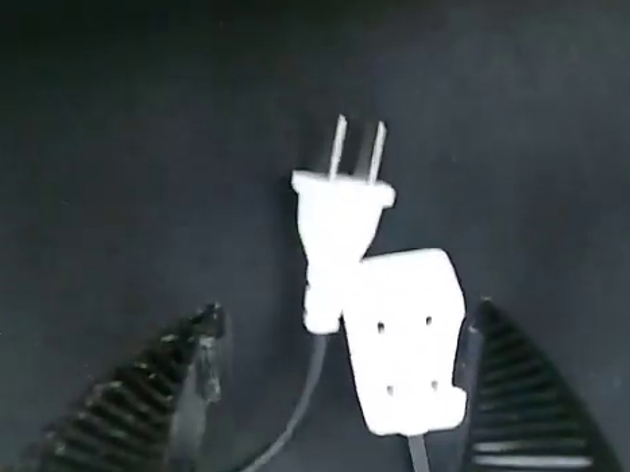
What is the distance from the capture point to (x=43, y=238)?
16.1 centimetres

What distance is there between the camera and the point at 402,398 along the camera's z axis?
0.577 ft

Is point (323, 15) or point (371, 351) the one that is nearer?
point (323, 15)

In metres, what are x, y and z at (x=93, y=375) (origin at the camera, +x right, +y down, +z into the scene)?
(-0.068, 0.043, 0.183)

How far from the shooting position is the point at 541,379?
0.105 meters

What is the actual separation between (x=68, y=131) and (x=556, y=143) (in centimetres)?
12.2

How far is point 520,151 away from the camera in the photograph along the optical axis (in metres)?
0.159

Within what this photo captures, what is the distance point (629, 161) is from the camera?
16.1 centimetres

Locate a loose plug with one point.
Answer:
(337,216)

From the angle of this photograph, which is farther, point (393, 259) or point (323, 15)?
point (393, 259)

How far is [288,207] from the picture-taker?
162 mm

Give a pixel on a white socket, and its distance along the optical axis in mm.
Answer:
(405,345), 169 mm

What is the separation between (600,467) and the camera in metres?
0.086

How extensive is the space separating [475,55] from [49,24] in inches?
3.91

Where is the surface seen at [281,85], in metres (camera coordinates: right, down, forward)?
(-0.008, -0.036, 0.148)

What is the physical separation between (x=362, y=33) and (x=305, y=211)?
0.045 metres

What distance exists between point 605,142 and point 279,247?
0.086m

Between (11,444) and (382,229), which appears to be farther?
(11,444)

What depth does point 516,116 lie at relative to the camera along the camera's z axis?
0.508ft
